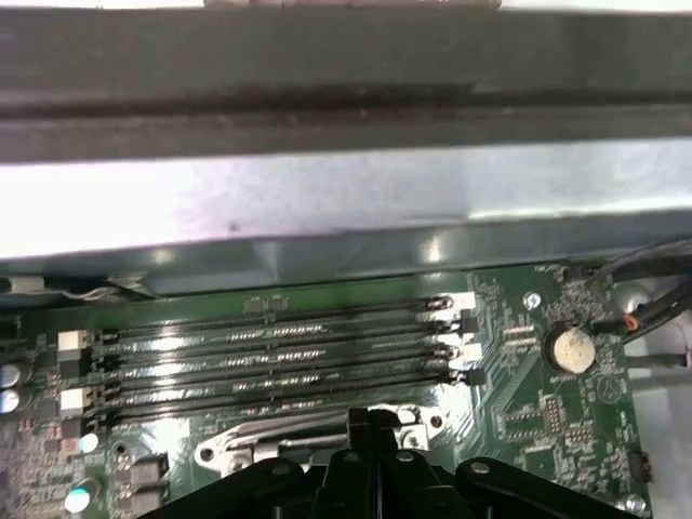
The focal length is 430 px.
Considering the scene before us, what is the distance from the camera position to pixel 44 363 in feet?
0.54

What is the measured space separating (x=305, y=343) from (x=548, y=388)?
11.1cm

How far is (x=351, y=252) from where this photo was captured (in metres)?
0.13

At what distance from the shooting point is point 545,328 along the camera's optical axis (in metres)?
0.20

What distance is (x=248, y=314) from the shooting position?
0.576 feet

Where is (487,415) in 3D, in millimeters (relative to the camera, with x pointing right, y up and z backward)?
(62, -66, -186)

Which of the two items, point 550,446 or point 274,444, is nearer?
point 274,444

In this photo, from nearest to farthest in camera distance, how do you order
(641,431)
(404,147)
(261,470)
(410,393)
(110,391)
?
(404,147), (261,470), (110,391), (410,393), (641,431)

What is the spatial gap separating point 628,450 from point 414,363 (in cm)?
10.9

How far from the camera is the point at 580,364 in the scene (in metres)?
0.19

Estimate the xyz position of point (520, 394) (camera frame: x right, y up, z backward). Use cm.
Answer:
(7.9, -5.8, -18.9)

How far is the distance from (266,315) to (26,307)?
9.1 centimetres

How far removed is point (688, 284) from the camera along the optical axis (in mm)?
217

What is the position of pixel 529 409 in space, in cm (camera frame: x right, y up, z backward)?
(8.2, -6.4, -18.9)

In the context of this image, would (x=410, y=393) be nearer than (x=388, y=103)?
No

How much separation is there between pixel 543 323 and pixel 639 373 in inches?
2.72

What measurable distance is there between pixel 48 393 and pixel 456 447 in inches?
6.50

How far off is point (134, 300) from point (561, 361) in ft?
0.60

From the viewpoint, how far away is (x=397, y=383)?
0.18 metres

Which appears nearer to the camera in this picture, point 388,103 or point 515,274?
point 388,103

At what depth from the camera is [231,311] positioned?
6.89 inches

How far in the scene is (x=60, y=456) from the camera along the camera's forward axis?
0.16m

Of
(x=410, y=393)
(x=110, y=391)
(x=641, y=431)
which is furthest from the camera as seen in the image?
(x=641, y=431)
